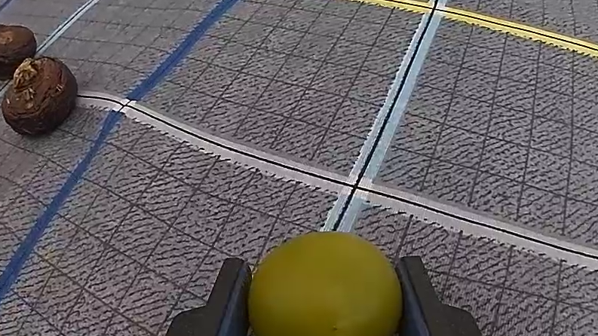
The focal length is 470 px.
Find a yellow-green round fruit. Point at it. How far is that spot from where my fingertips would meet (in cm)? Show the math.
Where the fingertips would meet: pixel (323, 282), depth ≈ 12.9 cm
Yellow-green round fruit: pixel (325, 299), depth ≈ 9.7 cm
Forward = object depth - fingertip depth = 9.7 - 12.9 = -3.2 cm
Right of the fingertips ≈ 0.0 cm
Down from the fingertips ≈ -0.5 cm
Straight-line distance = sqrt(forward^2 + right^2 + down^2) = sqrt((-3.2)^2 + 0.0^2 + (-0.5)^2) = 3.2 cm
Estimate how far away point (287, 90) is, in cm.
18.3
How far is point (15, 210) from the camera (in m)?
0.157
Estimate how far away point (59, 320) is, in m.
0.127
